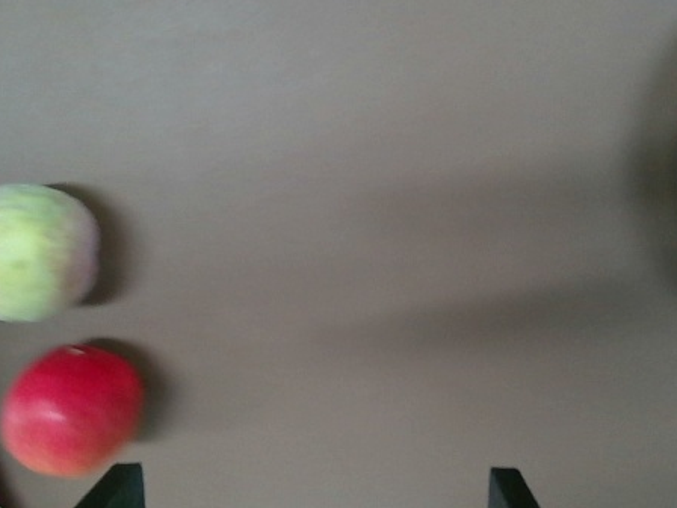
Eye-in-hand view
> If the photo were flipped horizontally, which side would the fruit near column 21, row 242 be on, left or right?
right
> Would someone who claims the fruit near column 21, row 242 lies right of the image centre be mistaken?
yes
